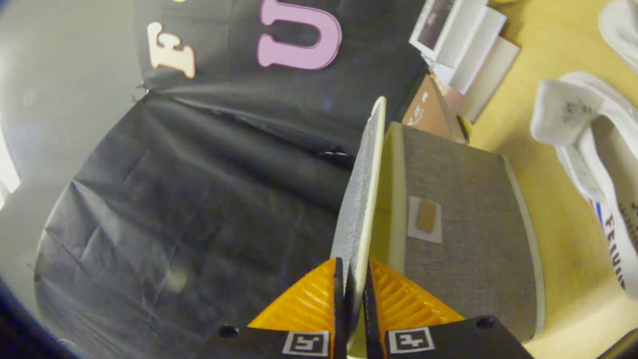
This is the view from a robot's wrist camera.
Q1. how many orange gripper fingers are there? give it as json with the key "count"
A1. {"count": 2}

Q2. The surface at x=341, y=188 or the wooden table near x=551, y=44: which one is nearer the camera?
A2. The wooden table near x=551, y=44

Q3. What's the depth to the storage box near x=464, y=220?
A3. 0.194 metres

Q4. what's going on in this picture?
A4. a gripper with orange fingers is holding the edge of a grey fabric-covered panel with pale trim, next to a matching box on a yellowish table, with a black sheet with letters on it behind.

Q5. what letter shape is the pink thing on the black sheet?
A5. a letter u

